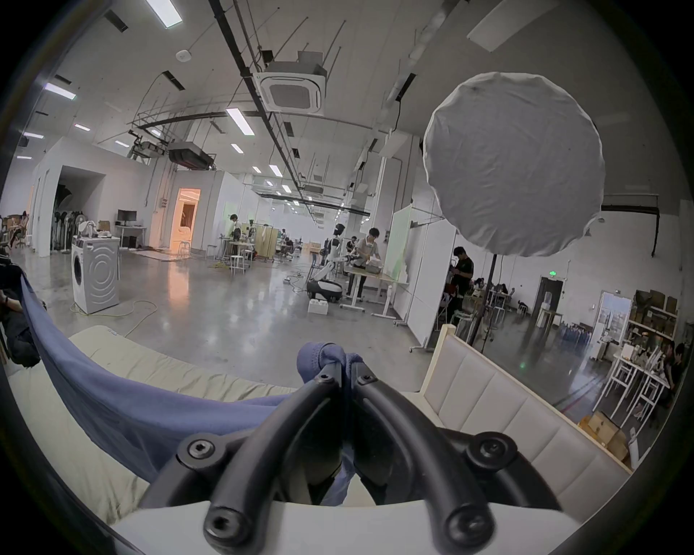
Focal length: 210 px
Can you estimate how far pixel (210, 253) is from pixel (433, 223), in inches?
Roughly 249.3 inches in a straight line.
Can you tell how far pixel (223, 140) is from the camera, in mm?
5179 millimetres, roughly.
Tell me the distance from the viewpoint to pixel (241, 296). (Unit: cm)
334.2 centimetres from the camera.
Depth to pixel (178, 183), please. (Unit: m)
I'd say 5.074 metres.
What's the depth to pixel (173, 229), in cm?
Somewhere near 528.1 centimetres.
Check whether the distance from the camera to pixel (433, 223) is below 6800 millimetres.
Yes
